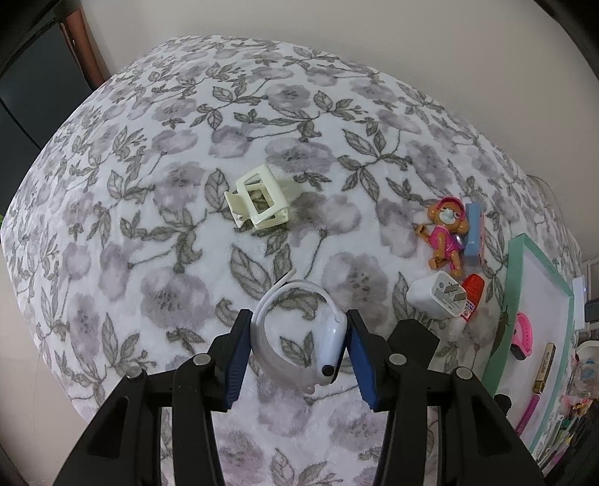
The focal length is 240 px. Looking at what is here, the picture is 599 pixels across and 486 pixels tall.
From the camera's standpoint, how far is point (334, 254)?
0.683ft

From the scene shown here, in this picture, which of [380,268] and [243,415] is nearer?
[243,415]

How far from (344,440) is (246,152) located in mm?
308

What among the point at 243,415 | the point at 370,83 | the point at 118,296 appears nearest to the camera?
the point at 243,415

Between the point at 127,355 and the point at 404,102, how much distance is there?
49.4 centimetres

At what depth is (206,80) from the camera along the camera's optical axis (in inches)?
11.68

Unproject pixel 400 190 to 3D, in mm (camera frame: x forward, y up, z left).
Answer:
(238, 59, -112)

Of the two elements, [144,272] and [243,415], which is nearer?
[243,415]

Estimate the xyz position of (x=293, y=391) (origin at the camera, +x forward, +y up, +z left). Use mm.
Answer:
(165, -122, 5)

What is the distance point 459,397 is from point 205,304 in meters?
0.190

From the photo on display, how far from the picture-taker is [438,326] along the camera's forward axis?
19.1 cm

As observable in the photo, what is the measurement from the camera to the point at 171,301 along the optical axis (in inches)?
7.18

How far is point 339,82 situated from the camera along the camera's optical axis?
30.5cm

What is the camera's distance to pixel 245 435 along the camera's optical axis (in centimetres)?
14.6

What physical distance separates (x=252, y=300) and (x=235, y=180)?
12.2 cm

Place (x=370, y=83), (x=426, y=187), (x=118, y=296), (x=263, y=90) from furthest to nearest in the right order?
1. (x=370, y=83)
2. (x=263, y=90)
3. (x=426, y=187)
4. (x=118, y=296)

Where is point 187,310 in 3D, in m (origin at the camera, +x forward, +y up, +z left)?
(0.181, -0.058, 0.098)

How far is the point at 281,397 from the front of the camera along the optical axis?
0.532 feet

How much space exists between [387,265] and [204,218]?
0.588 ft

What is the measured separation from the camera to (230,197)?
0.619 feet

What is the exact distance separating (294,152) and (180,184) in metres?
0.129

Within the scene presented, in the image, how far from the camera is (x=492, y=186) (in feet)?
0.854

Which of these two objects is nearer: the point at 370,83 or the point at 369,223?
the point at 369,223
